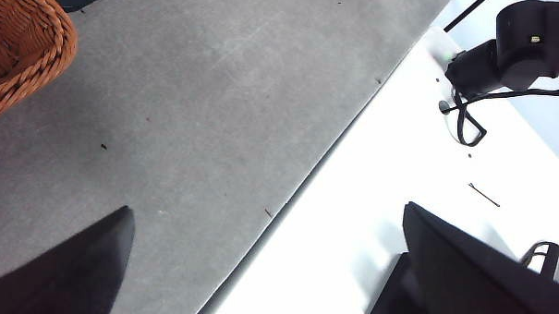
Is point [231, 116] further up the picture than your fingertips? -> yes
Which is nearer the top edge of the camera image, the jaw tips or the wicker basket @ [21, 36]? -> the wicker basket @ [21, 36]
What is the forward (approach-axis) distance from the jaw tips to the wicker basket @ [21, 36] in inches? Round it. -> 8 inches
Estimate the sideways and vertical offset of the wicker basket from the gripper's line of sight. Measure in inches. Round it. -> left: 7 inches, then up: 1 inch
